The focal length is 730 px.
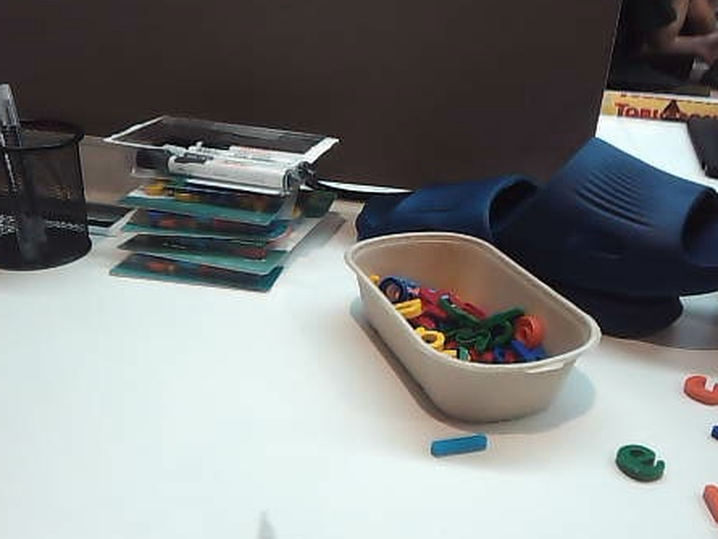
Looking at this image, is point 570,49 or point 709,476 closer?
point 709,476

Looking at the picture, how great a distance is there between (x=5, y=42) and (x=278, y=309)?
441 millimetres

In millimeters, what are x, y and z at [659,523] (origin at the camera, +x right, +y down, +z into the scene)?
(144, 122, 353)

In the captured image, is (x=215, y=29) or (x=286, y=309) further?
(x=215, y=29)

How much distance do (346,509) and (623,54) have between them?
2.30 m

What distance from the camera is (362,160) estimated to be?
72.7 cm

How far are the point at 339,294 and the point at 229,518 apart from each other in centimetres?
24.5

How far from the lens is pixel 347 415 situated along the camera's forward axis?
419mm

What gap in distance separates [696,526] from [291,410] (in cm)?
21.6

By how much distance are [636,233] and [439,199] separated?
16.4cm

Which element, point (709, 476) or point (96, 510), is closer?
point (96, 510)

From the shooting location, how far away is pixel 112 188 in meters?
0.75

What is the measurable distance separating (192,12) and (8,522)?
1.659ft

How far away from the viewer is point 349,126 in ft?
2.34

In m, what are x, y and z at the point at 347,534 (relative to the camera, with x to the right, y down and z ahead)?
(-0.005, 0.122, 0.335)

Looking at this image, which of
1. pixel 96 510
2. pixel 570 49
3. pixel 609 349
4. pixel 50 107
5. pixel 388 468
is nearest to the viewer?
pixel 96 510

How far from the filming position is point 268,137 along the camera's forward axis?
2.170 feet

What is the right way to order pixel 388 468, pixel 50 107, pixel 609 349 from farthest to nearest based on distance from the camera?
1. pixel 50 107
2. pixel 609 349
3. pixel 388 468

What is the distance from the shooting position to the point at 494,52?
2.172 feet

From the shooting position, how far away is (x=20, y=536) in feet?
1.06

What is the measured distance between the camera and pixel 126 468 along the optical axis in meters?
0.37

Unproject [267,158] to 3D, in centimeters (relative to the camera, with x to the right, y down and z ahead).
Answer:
(-7.9, -9.5, 63.0)

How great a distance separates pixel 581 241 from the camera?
50.7cm
